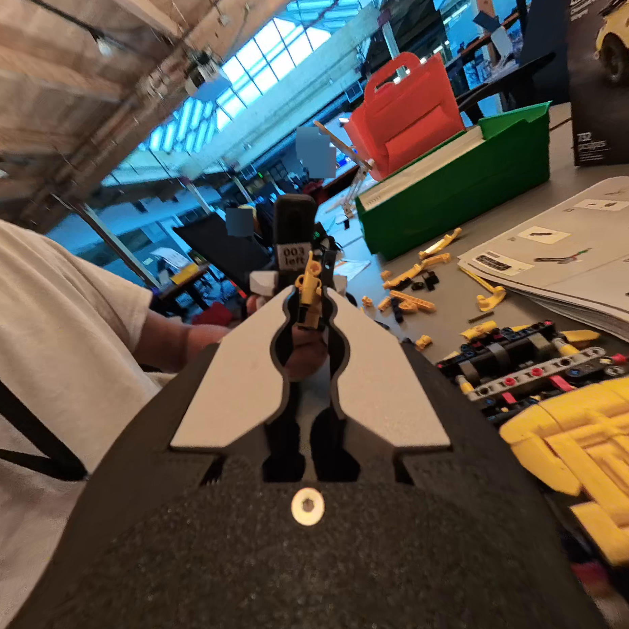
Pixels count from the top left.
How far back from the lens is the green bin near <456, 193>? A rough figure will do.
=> 43 cm.
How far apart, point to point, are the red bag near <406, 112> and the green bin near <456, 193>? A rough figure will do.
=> 60 cm.
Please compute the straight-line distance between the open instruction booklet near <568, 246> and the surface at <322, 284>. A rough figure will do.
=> 29 cm.
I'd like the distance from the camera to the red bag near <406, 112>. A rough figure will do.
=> 85 cm.
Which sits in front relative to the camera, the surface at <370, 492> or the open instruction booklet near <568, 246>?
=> The surface at <370, 492>.
